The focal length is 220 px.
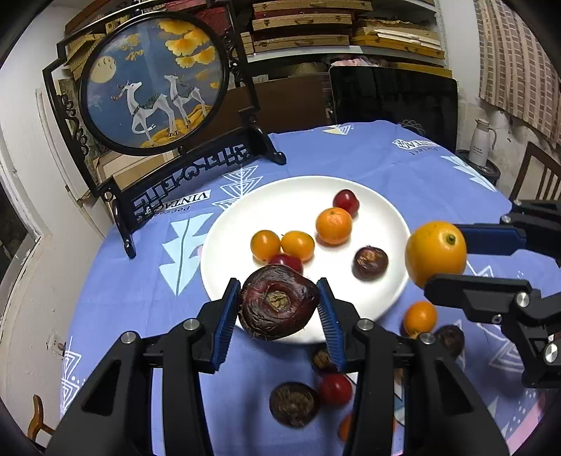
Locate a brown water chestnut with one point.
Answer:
[370,262]

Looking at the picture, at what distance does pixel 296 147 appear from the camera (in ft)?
1.716

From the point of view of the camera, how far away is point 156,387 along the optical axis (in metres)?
0.162

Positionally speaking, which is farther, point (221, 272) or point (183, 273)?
point (183, 273)

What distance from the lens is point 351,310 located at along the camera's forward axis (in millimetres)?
88

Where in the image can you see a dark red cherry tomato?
(287,261)

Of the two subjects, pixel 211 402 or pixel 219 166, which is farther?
pixel 219 166

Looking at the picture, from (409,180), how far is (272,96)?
925mm

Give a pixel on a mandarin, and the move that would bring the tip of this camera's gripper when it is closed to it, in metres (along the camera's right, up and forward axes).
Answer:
(333,225), offset (0.065, 0.040, 0.114)

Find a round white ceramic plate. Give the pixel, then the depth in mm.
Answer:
(386, 210), 261 mm

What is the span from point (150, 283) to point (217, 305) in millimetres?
251

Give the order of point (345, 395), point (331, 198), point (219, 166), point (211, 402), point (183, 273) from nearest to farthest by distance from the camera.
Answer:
1. point (345, 395)
2. point (211, 402)
3. point (183, 273)
4. point (331, 198)
5. point (219, 166)

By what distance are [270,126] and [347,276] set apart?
1062 mm

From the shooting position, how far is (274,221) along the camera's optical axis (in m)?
0.317

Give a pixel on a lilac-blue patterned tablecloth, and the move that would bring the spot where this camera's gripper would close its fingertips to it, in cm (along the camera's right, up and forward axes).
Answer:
(133,281), offset (-23.4, -4.7, 15.5)

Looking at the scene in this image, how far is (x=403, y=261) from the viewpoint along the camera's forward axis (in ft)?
0.661

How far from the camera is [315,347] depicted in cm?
18.2

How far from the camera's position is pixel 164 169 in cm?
37.9

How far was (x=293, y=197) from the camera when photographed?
339mm

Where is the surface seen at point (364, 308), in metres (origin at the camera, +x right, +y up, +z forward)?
(0.086, -0.077, 0.190)

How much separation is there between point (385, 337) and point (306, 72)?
1.282 meters

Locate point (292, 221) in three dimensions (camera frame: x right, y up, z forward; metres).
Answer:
(0.021, 0.013, 0.311)
